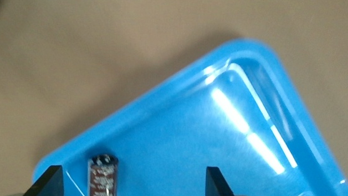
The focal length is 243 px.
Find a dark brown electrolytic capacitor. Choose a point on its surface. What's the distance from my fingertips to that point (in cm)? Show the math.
Where the fingertips would meet: at (134, 179), depth ≈ 16.4 cm
Dark brown electrolytic capacitor: at (103, 180), depth ≈ 23.1 cm
Ahead = object depth - fingertip depth = 23.1 - 16.4 = 6.7 cm
Right of the fingertips ≈ -3.4 cm
Down from the fingertips ≈ 2.7 cm
Distance = sqrt(ahead^2 + right^2 + down^2) = sqrt(6.7^2 + (-3.4)^2 + 2.7^2) = 8.0 cm
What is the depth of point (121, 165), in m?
0.256
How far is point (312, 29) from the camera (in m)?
0.232
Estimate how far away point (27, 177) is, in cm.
26.5
